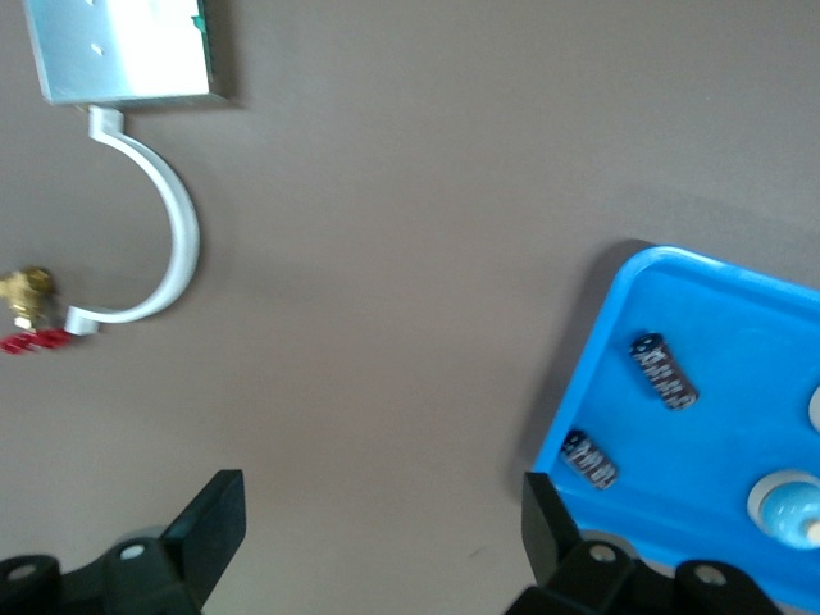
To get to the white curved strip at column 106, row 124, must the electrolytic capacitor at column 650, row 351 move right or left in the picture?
left
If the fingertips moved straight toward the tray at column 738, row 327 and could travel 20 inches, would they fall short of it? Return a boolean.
false
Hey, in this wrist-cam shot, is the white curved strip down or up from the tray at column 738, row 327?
up
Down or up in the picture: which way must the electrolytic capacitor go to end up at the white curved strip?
up
